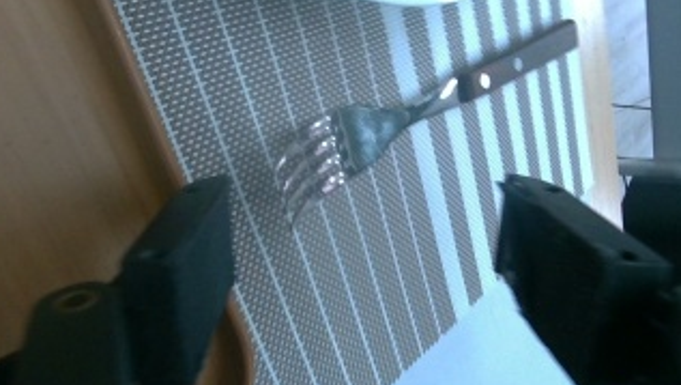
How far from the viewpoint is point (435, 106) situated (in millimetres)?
185

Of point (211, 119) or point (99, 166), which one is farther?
point (211, 119)

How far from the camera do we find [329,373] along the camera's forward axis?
0.168 meters

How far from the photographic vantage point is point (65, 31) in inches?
3.79

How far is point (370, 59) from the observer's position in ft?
0.529

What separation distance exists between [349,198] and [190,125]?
0.204 ft

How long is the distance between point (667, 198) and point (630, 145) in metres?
0.419

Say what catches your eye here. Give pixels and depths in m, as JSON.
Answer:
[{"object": "fork", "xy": [368, 136], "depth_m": 0.164}]

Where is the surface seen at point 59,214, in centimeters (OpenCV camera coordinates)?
(-6.2, 0.5, 10.1)

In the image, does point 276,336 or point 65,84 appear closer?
point 65,84

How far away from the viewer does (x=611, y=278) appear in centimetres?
6.9

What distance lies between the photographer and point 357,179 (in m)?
0.164

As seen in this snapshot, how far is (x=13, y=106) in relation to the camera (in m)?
0.093

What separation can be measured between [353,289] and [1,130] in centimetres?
11.8

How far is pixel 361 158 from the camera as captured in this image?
0.164 meters

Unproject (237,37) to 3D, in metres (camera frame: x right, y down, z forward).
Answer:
(-0.029, -0.043, 0.128)

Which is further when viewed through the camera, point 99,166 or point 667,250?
point 667,250

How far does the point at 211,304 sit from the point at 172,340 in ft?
0.047
